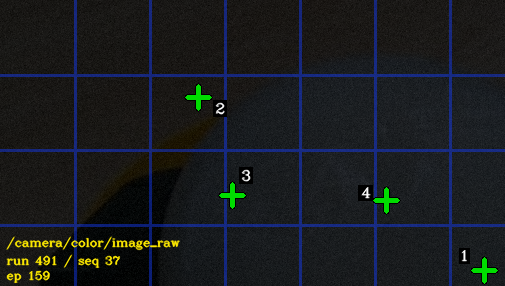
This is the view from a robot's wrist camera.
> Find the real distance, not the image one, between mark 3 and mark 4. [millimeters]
21 millimetres
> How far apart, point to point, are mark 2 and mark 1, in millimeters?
204 millimetres
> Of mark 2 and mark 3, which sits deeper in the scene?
Mark 2
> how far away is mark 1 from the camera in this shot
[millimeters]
62 millimetres
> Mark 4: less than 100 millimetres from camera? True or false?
True
